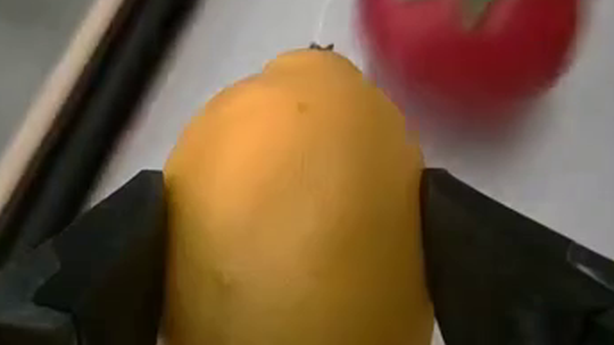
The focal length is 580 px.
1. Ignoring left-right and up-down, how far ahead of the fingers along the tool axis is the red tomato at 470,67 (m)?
0.055m
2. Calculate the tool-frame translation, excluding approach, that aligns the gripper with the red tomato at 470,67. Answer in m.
0.053m right; 0.010m up
